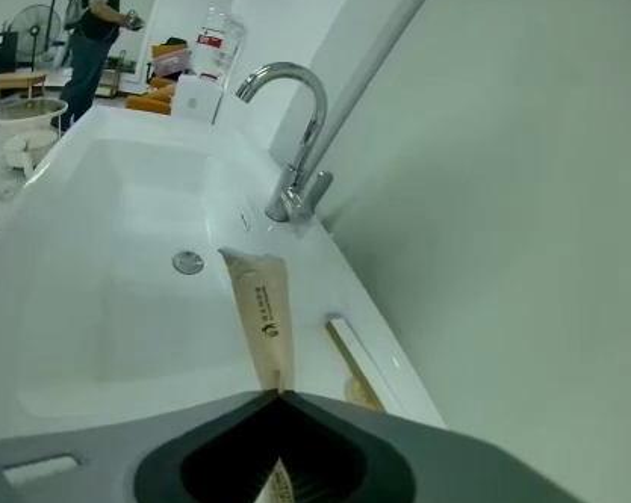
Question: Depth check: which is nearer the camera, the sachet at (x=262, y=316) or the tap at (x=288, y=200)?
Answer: the sachet

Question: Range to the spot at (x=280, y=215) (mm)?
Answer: around 445 mm

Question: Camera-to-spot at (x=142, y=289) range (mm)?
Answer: around 336 mm

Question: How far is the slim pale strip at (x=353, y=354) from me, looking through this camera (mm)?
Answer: around 292 mm

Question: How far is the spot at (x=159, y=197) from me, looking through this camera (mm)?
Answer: around 508 mm

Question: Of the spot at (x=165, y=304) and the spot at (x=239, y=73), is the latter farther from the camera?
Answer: yes

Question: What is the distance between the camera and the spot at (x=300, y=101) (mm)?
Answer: around 554 mm

